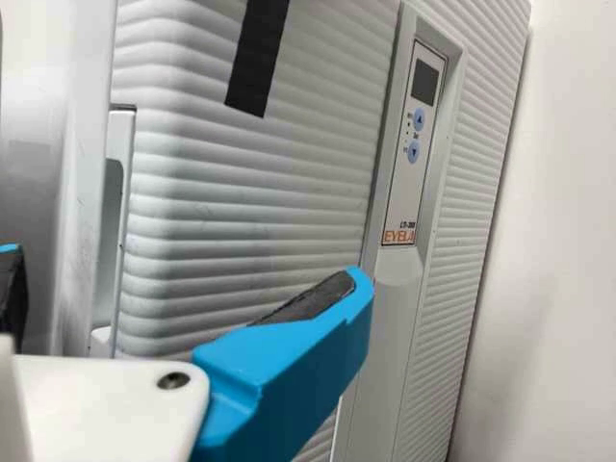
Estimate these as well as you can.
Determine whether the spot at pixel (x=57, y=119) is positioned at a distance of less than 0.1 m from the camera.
Nope
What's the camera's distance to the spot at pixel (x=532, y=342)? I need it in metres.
0.367 m
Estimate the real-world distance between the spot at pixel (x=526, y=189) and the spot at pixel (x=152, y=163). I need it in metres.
0.326 m
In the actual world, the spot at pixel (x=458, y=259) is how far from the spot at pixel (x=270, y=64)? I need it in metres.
0.229 m
